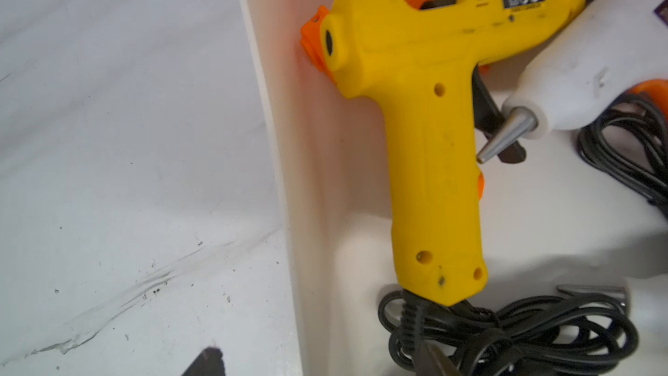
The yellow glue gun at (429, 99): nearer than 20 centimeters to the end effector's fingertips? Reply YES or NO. YES.
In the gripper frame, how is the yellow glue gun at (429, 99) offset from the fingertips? Right by 4.2 centimeters, up by 6.4 centimeters and forward by 4.5 centimeters.
